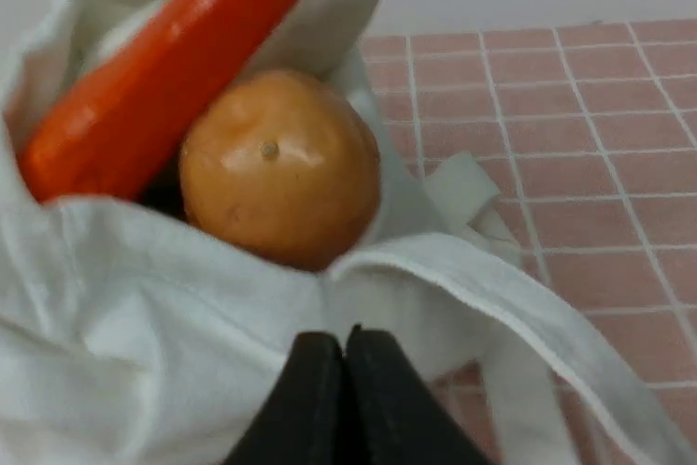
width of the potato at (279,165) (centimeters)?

6.3cm

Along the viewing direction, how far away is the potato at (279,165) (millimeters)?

246mm

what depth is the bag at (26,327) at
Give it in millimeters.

241mm

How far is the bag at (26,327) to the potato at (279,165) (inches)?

3.4in

